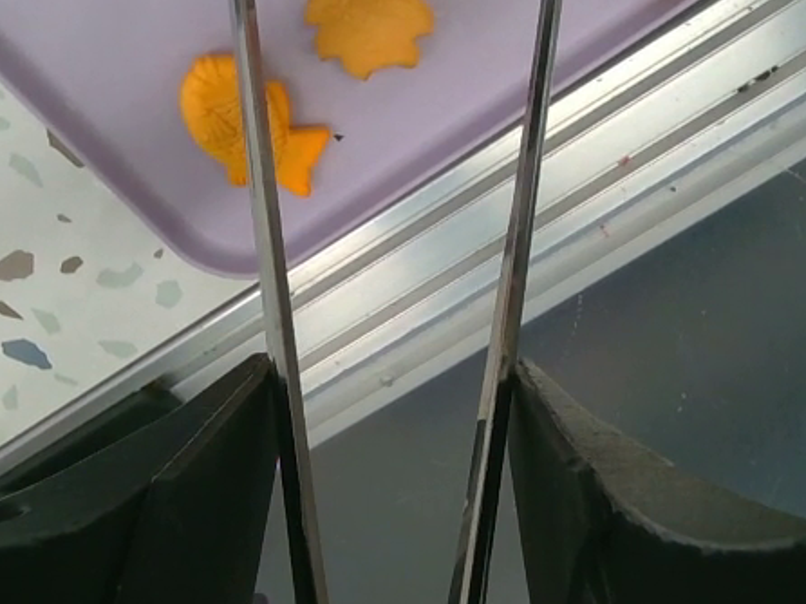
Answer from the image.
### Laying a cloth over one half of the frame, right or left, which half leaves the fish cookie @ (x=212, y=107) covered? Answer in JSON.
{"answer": "left"}

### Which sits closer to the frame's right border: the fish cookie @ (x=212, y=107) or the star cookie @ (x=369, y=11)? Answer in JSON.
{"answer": "the star cookie"}

